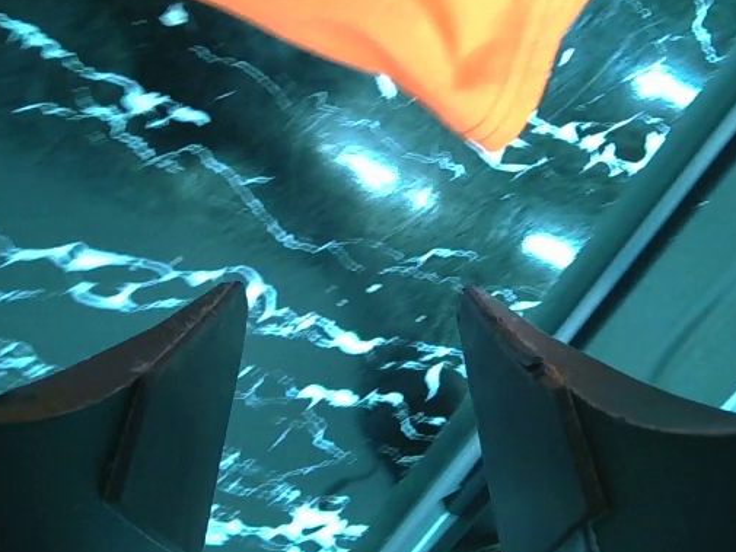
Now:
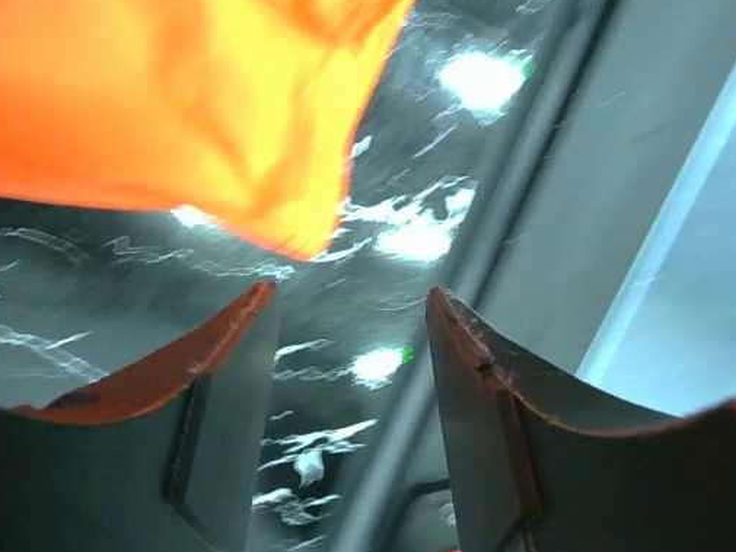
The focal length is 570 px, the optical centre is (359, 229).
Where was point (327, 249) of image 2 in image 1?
[504, 157]
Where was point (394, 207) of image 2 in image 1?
[580, 132]
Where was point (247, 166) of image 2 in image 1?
[457, 41]
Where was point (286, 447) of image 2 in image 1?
[419, 354]
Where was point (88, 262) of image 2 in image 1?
[289, 109]
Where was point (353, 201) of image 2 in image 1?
[539, 116]
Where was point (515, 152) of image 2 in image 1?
[729, 103]
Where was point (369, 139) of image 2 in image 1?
[571, 52]
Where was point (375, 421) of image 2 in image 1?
hidden
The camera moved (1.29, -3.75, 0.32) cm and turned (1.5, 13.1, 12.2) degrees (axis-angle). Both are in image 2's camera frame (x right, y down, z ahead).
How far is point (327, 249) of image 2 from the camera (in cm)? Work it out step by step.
In image 1: (504, 157)
Lens distortion: small
Corrected for the turn = (504, 157) rotated by (-1.5, -13.1, -12.2) degrees = (355, 159)
Disparity in y = 159 - 249 = -90 px
Pixels from centre = 159 - 229 = -70 px
Depth = (focal length * move down - pixels from centre * move ahead) / disparity = (570 * (-3.75) - (-70) * 0.32) / (-90) = (-2137.5 - (-22.4)) / (-90) = -2115.1 / (-90) = 23.5 cm
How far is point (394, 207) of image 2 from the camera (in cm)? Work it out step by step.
In image 1: (580, 132)
Lens distortion: small
Corrected for the turn = (580, 132) rotated by (-1.5, -13.1, -12.2) degrees = (418, 124)
Disparity in y = 124 - 207 = -83 px
Pixels from centre = 124 - 229 = -105 px
Depth = (focal length * move down - pixels from centre * move ahead) / disparity = (570 * (-3.75) - (-105) * 0.32) / (-83) = (-2137.5 - (-33.6)) / (-83) = -2103.9 / (-83) = 25.3 cm
